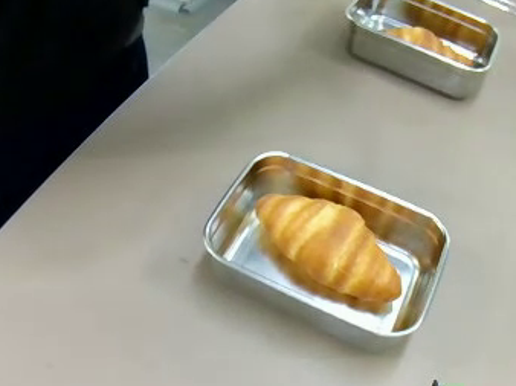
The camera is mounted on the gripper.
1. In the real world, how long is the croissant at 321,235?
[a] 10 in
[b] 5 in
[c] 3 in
[b] 5 in
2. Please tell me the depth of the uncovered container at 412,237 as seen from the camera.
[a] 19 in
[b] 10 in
[a] 19 in
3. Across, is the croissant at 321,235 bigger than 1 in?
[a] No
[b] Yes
[b] Yes
